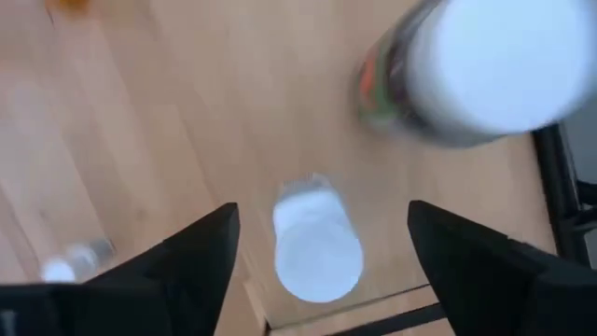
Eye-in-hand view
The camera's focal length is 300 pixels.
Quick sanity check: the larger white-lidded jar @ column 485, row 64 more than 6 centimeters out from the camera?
Yes
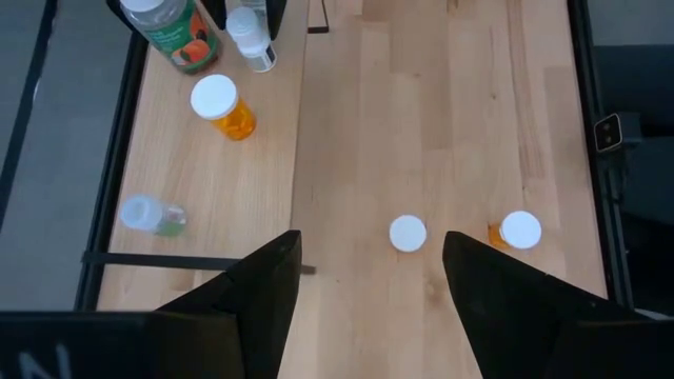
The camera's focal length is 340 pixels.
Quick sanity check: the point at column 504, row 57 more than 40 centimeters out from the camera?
Yes
